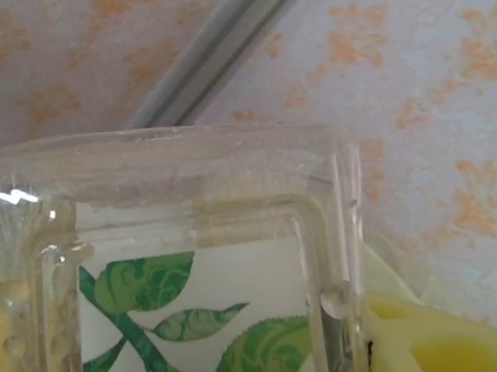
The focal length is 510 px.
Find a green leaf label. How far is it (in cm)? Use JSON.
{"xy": [195, 323], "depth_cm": 6.8}
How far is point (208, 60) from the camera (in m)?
0.44
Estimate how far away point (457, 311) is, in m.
0.32
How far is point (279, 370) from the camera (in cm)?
6.8
